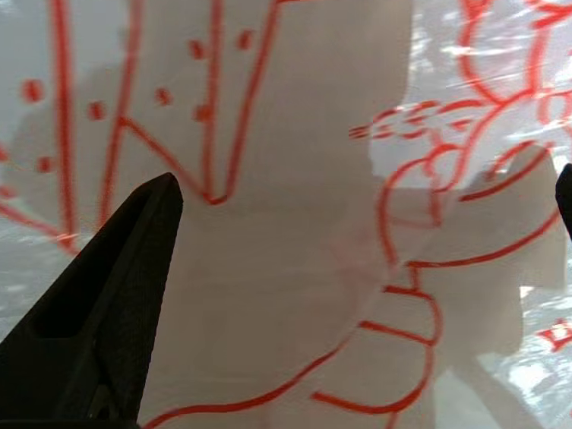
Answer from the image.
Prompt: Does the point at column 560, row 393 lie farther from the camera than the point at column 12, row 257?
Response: No.

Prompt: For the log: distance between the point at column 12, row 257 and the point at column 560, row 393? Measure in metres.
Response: Approx. 0.21 m.

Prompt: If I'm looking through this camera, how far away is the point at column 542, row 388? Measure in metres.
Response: Approx. 0.17 m.

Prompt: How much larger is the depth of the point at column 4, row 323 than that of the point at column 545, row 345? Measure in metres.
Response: Approx. 0.04 m.

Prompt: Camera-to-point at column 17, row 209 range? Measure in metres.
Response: Approx. 0.19 m.

